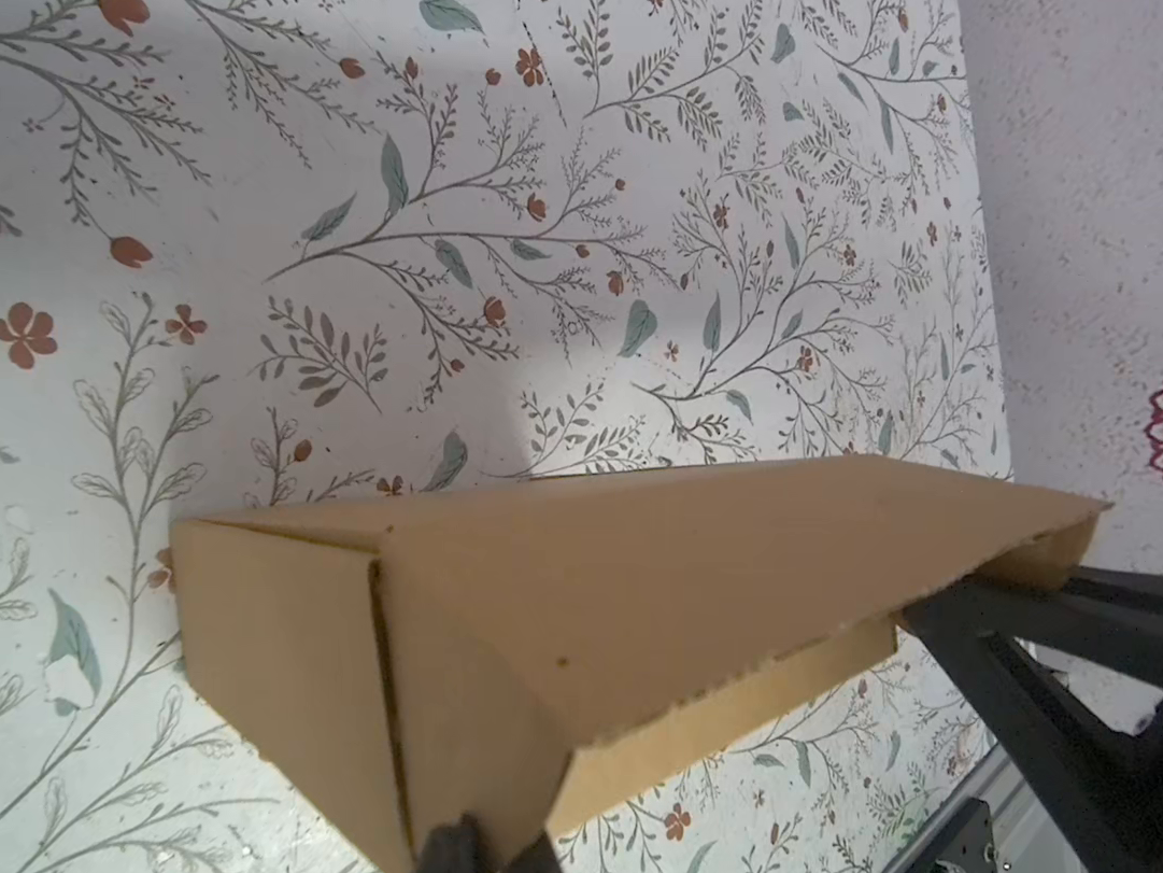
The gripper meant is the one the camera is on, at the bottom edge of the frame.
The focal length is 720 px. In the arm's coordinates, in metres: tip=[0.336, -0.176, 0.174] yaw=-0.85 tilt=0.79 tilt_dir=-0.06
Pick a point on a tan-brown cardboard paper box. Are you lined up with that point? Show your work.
Tan-brown cardboard paper box: at (356, 620)
Spot straight below the gripper: (384, 778)
Gap right in the image: about -0.004 m
Gap up in the image: about 0.025 m
Image right, in the arm's axes = (cos(yaw), sin(yaw)) = (cos(-0.85), sin(-0.85)) = (0.660, -0.751)
Image up, in the arm's axes = (-sin(yaw), cos(yaw)) = (0.751, 0.660)
Move = gap right * image right + gap up * image up = -0.004 * (0.660, -0.751) + 0.025 * (0.751, 0.660) = (0.016, 0.020) m
Target = tip + move = (0.336, -0.176) + (0.016, 0.020) = (0.352, -0.156) m
Distance to move = sqrt(0.016^2 + 0.020^2) = 0.026 m
Lined up (within 0.02 m)? 0.026 >= 0.02, so no
